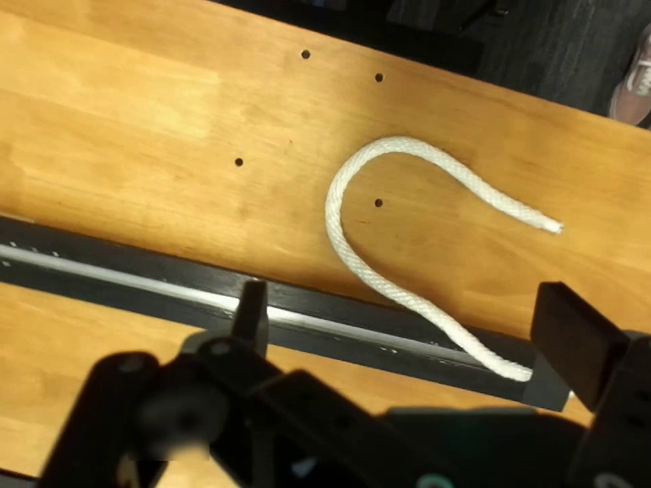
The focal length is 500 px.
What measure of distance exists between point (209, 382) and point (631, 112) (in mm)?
1493

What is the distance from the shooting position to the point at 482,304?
0.573 metres

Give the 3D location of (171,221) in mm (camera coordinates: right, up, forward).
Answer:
(-172, 25, 551)

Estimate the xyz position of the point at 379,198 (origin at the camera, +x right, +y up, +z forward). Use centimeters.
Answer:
(5.9, 5.1, 55.1)

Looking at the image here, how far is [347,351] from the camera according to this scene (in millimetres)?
527

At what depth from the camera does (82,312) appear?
568 mm

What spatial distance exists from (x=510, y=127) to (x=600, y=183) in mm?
117

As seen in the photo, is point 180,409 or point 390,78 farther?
point 390,78

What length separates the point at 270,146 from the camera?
538 mm

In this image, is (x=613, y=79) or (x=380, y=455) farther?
(x=613, y=79)

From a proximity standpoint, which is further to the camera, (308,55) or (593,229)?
(593,229)

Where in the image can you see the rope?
(335, 209)

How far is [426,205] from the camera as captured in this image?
552mm

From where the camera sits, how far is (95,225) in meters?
0.550

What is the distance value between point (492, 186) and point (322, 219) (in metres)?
0.189

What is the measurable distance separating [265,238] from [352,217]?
0.100m

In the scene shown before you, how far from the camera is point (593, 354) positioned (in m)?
0.130

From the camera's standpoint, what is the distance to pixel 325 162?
21.33 inches
